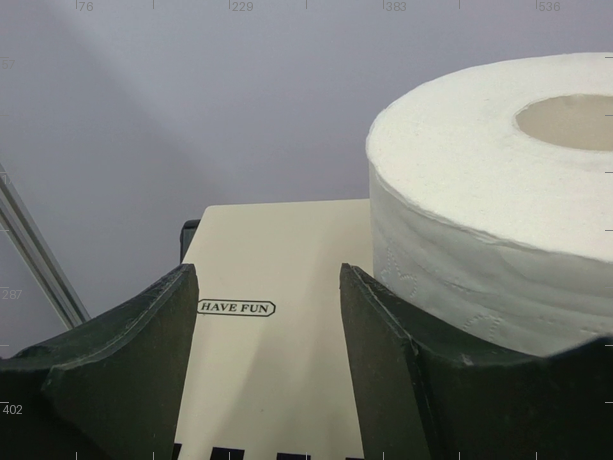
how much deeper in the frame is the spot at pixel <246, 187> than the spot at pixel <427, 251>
approx. 39.2 centimeters
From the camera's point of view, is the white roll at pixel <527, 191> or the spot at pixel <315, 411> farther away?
the spot at pixel <315, 411>
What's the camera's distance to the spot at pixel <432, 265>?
approx. 9.7 centimeters
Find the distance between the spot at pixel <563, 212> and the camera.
approx. 8.0 centimeters
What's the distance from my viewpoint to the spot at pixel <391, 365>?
approx. 8.4 centimeters
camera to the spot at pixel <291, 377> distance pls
approx. 17.1 centimeters
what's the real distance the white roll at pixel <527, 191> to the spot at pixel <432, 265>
approx. 2.4 centimeters
